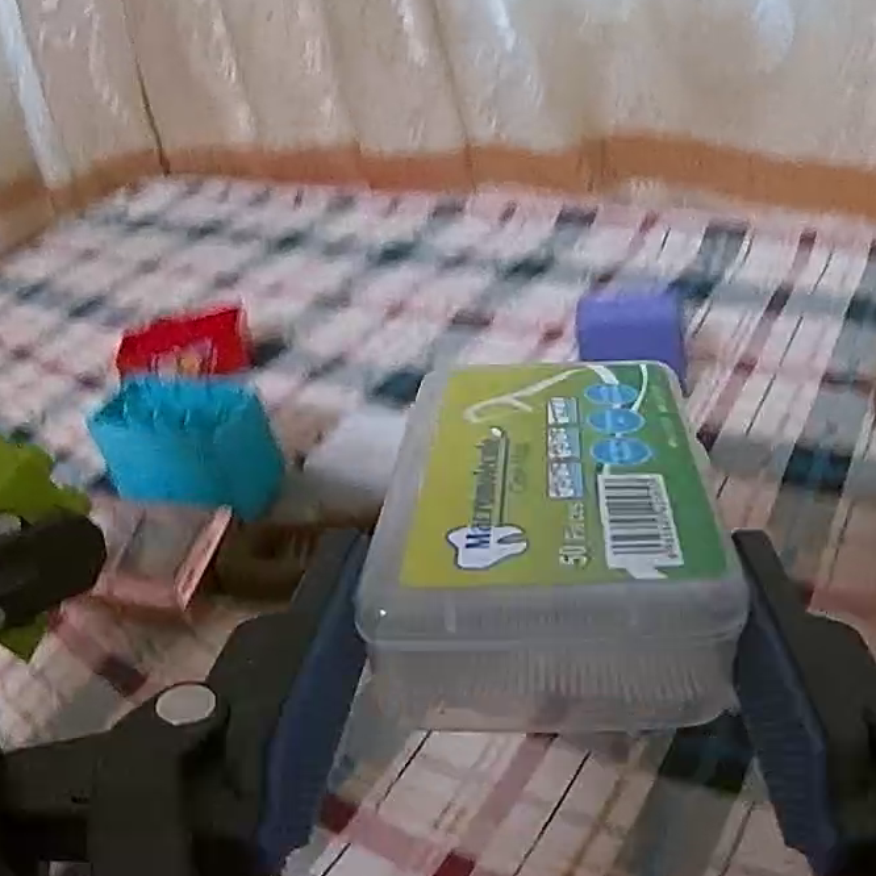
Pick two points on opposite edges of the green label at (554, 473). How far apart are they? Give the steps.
Real size ≈ 4.2 cm
Opposite edges: (422, 479), (696, 468)
Size in the image = √((696 − 422)² + (479 − 468)²) = 274 px
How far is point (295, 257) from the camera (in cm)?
45.8
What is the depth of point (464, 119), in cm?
47.3
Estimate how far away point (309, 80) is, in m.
0.519
